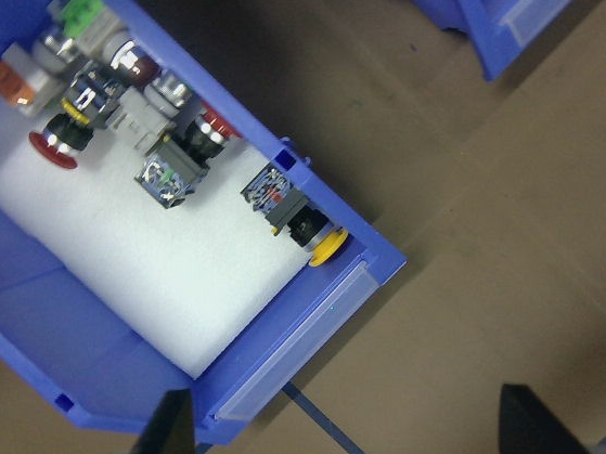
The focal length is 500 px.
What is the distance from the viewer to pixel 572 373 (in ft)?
1.366

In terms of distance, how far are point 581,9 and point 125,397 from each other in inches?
17.20

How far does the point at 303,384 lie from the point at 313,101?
237 millimetres

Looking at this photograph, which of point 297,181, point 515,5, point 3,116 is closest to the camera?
point 297,181

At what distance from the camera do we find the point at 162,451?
11.7 centimetres

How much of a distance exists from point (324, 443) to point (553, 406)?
19.6 cm

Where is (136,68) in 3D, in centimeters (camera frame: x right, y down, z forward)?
(-11.8, -11.2, 35.2)

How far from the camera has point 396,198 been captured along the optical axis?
16.00 inches

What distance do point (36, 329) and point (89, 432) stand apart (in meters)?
0.174

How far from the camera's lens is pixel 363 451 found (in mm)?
435

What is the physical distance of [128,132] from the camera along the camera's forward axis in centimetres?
36.2

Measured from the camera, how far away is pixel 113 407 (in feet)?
1.030

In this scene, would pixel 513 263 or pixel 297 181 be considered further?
pixel 513 263

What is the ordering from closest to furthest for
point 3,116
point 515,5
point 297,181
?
point 297,181
point 515,5
point 3,116

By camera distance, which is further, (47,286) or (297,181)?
(47,286)

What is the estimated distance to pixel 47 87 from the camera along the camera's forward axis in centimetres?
35.5

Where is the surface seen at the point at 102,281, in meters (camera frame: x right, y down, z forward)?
(-0.159, 0.043, 0.401)

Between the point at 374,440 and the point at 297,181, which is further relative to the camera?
the point at 374,440

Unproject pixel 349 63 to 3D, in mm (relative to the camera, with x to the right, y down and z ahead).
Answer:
(37, -130, 395)

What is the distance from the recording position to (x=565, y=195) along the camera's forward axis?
1.309 ft

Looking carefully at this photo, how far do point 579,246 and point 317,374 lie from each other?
0.240 meters

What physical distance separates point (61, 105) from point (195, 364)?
225mm

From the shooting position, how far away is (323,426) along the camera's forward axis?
43.4cm
